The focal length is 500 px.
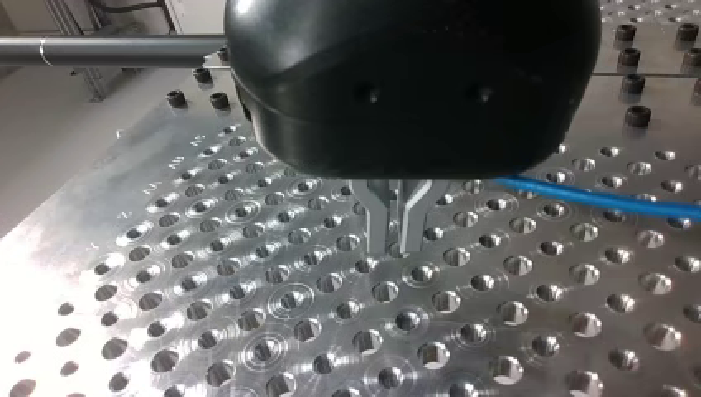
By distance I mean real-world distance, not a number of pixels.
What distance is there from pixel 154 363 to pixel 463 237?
11.1 cm

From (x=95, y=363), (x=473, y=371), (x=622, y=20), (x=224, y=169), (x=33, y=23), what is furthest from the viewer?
(x=33, y=23)

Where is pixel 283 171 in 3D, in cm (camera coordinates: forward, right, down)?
(22.9, -3.3, -2.0)

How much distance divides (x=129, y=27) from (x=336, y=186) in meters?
2.31

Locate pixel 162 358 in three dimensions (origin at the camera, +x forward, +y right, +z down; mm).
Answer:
(159, -61, 45)

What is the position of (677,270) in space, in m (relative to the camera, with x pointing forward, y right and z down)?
(0.157, 0.100, 0.018)

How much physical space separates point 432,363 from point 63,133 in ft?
6.85

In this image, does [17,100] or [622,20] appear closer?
[622,20]

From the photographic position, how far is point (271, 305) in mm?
169

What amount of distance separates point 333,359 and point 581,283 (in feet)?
0.27

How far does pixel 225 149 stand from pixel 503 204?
0.451ft

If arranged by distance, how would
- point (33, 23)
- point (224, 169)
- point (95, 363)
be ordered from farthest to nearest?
point (33, 23), point (224, 169), point (95, 363)

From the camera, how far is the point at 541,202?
18.9cm

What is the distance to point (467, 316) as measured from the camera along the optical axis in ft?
0.51

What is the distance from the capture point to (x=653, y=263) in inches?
6.30

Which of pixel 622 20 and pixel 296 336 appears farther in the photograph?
pixel 622 20

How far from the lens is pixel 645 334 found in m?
0.14

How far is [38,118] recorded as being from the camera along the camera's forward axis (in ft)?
6.58

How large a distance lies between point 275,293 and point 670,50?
9.51 inches

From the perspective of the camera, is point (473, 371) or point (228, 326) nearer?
point (473, 371)

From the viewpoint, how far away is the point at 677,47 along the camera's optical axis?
26.5 centimetres

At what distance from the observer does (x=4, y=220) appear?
151.7 centimetres

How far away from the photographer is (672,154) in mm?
200
